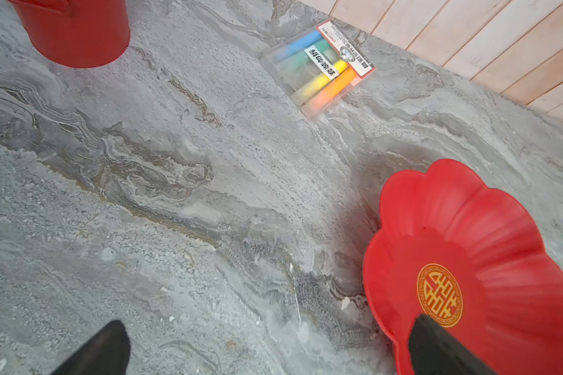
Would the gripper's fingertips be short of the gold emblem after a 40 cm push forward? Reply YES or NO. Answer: NO
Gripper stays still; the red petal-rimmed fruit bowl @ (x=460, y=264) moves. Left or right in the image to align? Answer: left
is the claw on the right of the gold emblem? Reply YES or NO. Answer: NO
